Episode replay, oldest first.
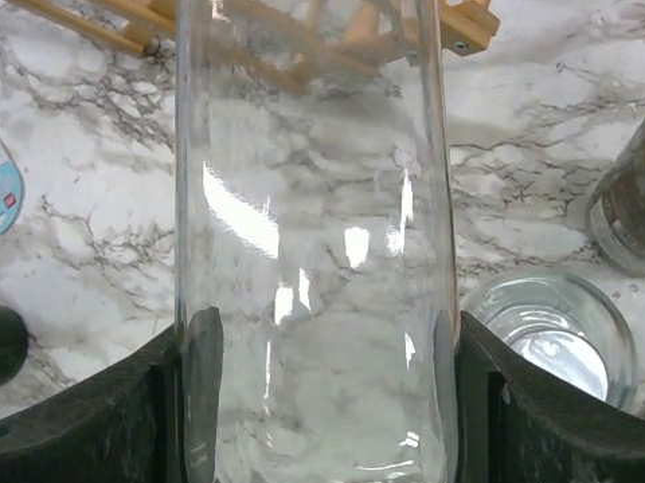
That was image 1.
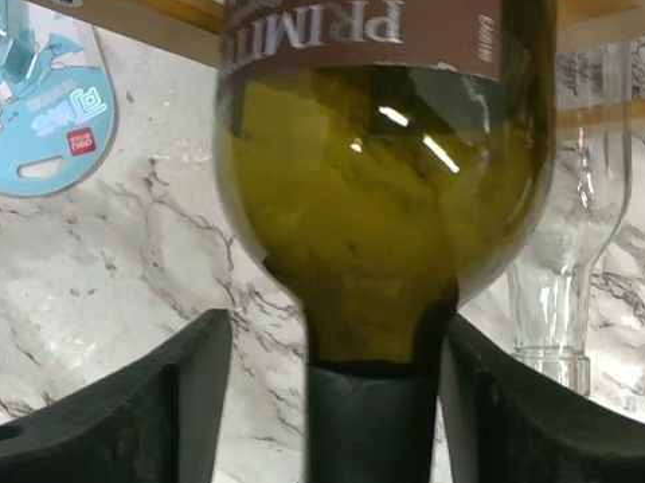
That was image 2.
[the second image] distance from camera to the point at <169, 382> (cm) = 10.1
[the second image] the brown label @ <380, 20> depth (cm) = 10.3
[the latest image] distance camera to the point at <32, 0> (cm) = 13.1
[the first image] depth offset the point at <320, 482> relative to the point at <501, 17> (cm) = -32.3
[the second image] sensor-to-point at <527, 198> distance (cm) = 11.7
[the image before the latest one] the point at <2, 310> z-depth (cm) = 50.8
